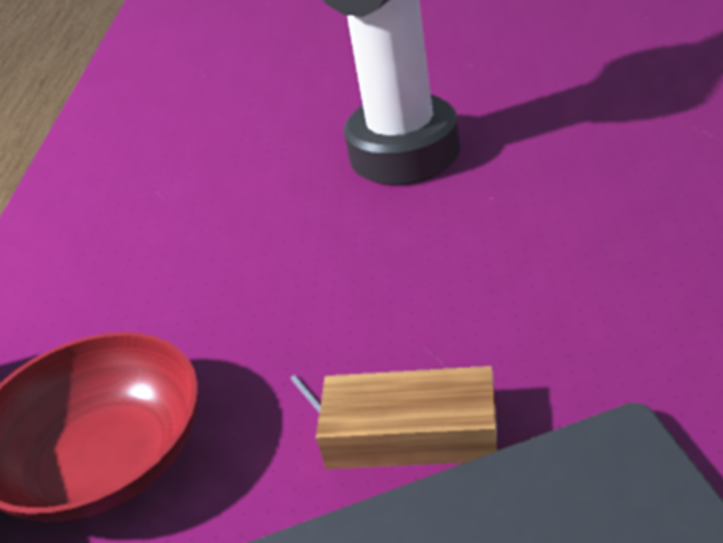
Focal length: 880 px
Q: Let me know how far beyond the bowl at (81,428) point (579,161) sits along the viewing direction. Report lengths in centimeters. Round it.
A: Estimated 14 cm.
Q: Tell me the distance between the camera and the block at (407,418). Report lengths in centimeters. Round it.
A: It's about 45 cm away.
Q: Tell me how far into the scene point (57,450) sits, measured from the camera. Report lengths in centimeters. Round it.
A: Maybe 50 cm.
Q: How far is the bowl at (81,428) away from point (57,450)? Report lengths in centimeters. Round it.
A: Around 2 cm.
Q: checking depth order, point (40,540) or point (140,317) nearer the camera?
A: Point (40,540) is nearer the lens.
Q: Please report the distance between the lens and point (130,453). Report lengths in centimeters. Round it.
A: It's 49 cm away.
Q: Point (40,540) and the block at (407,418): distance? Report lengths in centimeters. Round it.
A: Around 20 cm.
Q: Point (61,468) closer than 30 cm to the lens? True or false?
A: false
